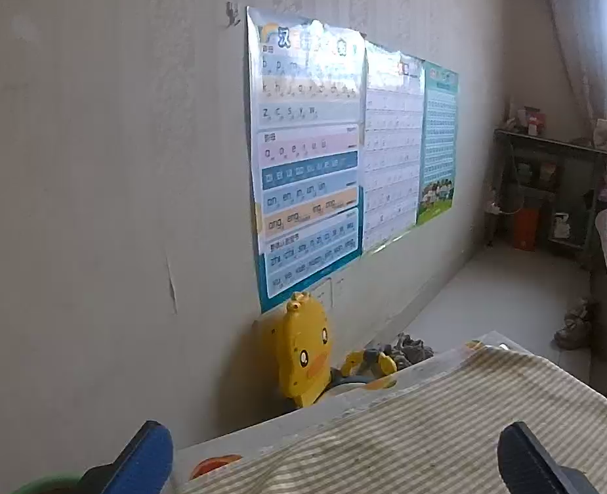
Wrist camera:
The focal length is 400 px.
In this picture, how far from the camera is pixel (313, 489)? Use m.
0.342 m
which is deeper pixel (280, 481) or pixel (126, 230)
pixel (126, 230)
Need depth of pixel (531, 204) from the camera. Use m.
2.211 m
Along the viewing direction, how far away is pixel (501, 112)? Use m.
2.164 m
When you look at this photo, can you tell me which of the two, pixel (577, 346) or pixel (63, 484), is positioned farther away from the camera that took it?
pixel (577, 346)
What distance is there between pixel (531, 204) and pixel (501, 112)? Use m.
0.598 m
